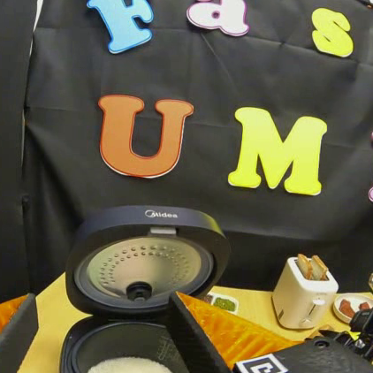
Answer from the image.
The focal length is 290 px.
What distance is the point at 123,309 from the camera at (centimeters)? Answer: ~39.4 cm.
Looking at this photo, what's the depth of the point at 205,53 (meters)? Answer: ~0.843 m.
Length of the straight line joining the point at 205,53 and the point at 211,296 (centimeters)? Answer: ~85.3 cm.
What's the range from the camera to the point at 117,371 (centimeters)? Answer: ~35.6 cm.
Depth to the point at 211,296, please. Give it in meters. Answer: ~0.755 m.
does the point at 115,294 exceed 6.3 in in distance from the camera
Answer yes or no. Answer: Yes.
